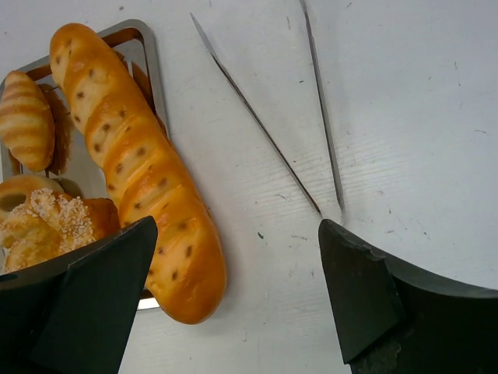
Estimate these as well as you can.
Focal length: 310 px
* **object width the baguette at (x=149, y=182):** 7.7 centimeters
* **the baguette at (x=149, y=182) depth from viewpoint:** 29.3 centimeters
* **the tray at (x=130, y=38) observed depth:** 38.6 centimeters
